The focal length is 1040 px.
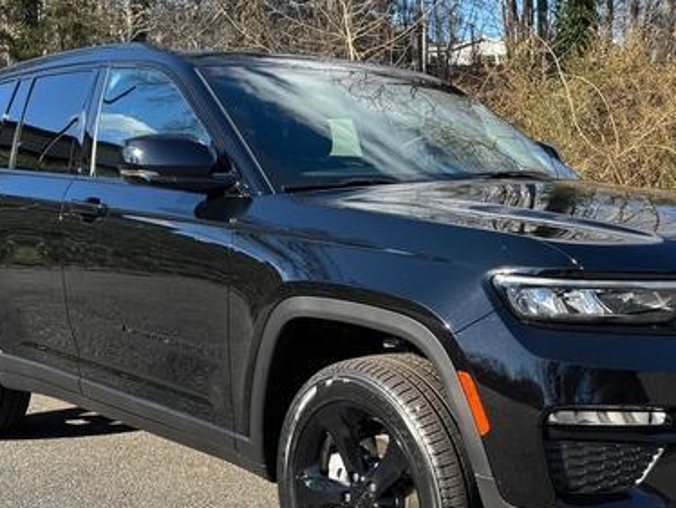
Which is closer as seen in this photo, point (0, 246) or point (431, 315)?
point (431, 315)

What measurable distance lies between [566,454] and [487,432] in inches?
8.5

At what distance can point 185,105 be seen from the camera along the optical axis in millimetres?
4002

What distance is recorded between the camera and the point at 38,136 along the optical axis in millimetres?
4941

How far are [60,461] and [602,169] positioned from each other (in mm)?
7967

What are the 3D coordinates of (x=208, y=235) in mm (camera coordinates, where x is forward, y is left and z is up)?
(3657, 444, 61)

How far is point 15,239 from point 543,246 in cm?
290

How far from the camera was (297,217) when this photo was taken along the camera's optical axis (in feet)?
11.1

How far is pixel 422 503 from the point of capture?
290 centimetres

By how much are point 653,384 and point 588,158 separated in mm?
9403

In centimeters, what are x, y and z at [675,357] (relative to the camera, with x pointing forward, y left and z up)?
(262, -87, -27)

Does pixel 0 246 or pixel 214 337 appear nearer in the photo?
pixel 214 337

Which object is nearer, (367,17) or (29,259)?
(29,259)

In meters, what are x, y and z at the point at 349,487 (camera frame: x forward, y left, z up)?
(3.20, -0.04, -0.72)

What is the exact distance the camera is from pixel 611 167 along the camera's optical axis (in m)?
11.4

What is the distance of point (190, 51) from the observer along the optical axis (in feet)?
14.3

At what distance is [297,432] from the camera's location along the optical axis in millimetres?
3305

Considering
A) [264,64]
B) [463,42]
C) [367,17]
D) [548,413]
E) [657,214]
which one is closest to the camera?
[548,413]

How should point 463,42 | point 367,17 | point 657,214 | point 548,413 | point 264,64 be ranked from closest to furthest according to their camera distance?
point 548,413, point 657,214, point 264,64, point 367,17, point 463,42

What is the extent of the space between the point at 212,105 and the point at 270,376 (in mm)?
1057

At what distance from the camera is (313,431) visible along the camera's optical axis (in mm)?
3285

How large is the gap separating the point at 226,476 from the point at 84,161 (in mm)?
1513

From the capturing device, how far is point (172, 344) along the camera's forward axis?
3.85 meters
